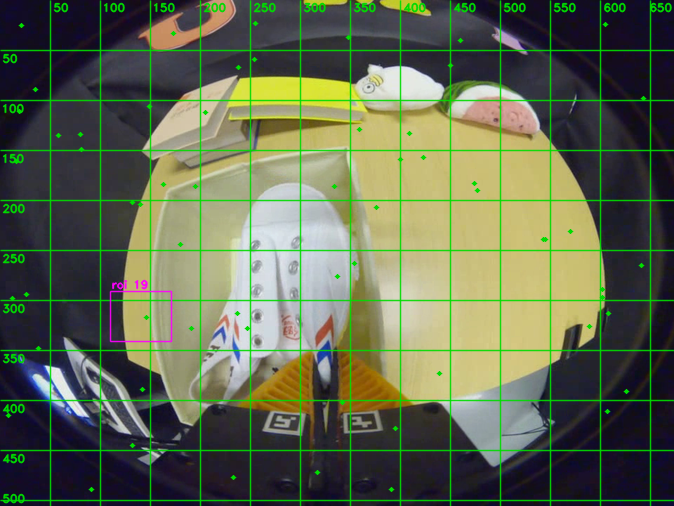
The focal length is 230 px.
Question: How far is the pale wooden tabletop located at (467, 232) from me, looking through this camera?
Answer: 24.1 centimetres

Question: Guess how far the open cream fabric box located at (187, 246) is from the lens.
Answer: 17.6 centimetres

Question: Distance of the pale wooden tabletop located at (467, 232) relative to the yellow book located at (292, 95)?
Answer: 34.6 centimetres

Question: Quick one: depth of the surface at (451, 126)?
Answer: 29.8 centimetres

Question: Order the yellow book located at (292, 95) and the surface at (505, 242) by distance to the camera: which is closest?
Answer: The surface at (505, 242)

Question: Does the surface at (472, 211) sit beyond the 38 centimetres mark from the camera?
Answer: No

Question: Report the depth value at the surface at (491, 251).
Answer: 23.0 centimetres

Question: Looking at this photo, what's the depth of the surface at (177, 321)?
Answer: 14.5 centimetres

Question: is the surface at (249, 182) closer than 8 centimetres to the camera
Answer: No

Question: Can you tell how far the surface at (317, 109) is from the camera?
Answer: 28.0 centimetres

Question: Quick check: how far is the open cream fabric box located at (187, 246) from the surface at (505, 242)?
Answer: 36.1 centimetres

